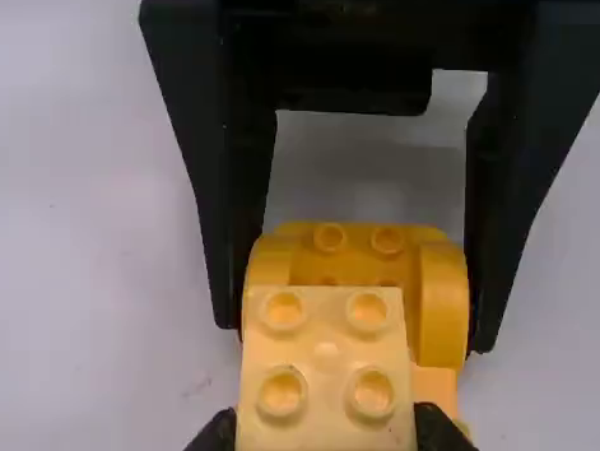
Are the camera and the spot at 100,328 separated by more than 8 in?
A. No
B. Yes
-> A. No
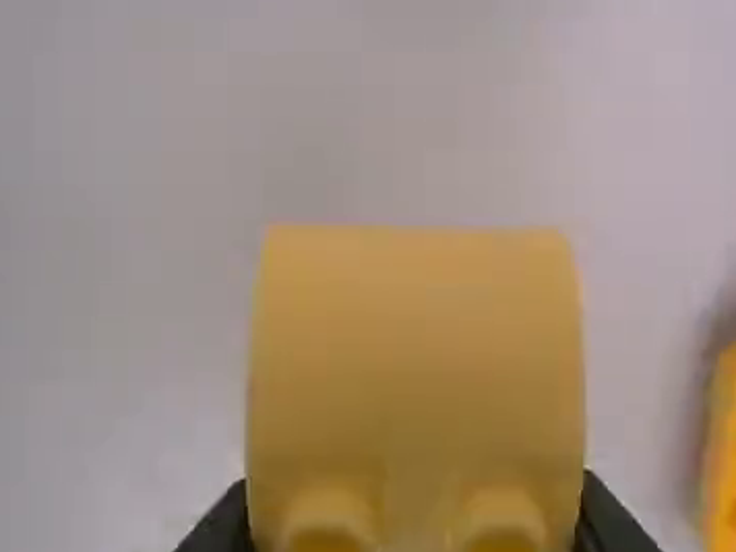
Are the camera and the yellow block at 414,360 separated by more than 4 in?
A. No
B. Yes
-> A. No
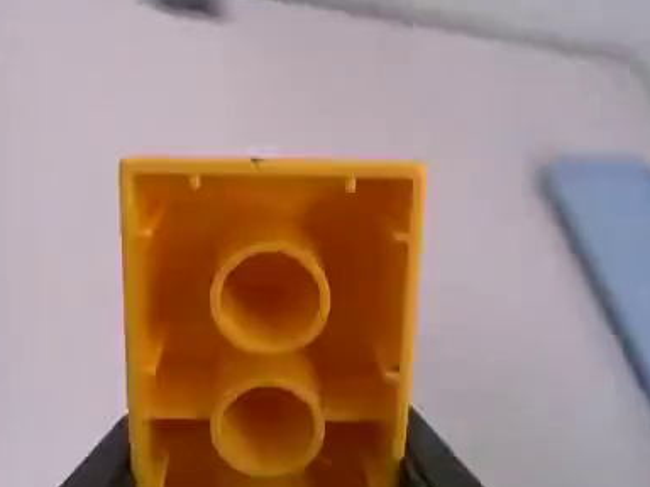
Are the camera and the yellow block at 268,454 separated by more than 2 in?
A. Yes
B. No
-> A. Yes
